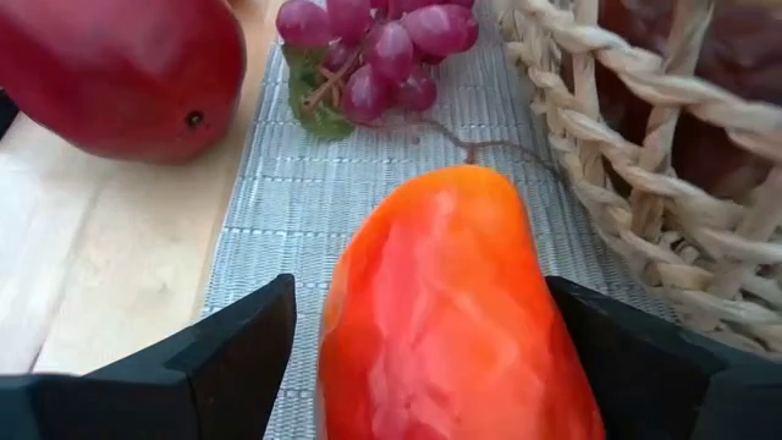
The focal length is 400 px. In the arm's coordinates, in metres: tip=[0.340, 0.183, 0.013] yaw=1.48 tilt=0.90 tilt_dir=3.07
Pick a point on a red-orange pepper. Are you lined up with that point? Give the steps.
Red-orange pepper: pixel (449, 366)
Where the gripper would land if it went straight down: (425, 290)
Error right in the image ~ 0.002 m
Error up in the image ~ -0.025 m
Image right, in the arm's axes = (cos(yaw), sin(yaw)) = (cos(1.48), sin(1.48)) = (0.091, 0.996)
Image up, in the arm's axes = (-sin(yaw), cos(yaw)) = (-0.996, 0.091)
Move = error right * image right + error up * image up = 0.002 * (0.091, 0.996) + (-0.025) * (-0.996, 0.091) = (0.025, 0.000) m
Target = tip + move = (0.340, 0.183) + (0.025, 0.000) = (0.365, 0.183) m
Length of the move = sqrt(0.025**2 + 0.000**2) = 0.025 m
Lined up (within 0.02 m)? 0.025 >= 0.02, so no
